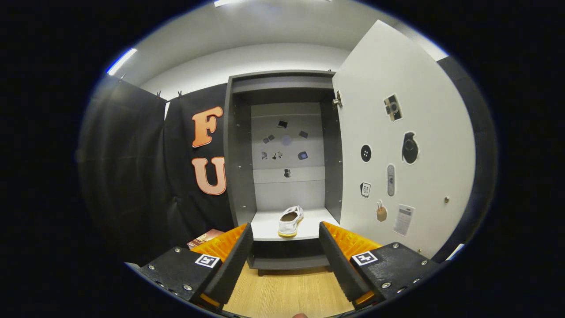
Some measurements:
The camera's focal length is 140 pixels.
Distance, pixel (324, 96) to the grey shoe cabinet at pixel (241, 168), in centimetres? Tell me briefly.
Roughly 47.4cm.
Which is closer to where the photo was taken from, pixel (324, 96) or pixel (311, 169)? Tell me briefly.
Should be pixel (324, 96).
Distance of the grey shoe cabinet at pixel (241, 168) from camera < 69cm?
Yes.
Give me the direct distance from pixel (200, 226) to pixel (292, 84). (in centimetres) Tell me briefly.
It's about 135.4cm.
Is it the case that pixel (372, 211) is closer to the camera than pixel (292, 84)?
Yes.
Is the separation between pixel (369, 75) and the camera under 50cm?
Yes.
How far into the scene is pixel (200, 226), counting from the camera, in centimetres? Tell me briefly.
Somewhere near 100.0cm.
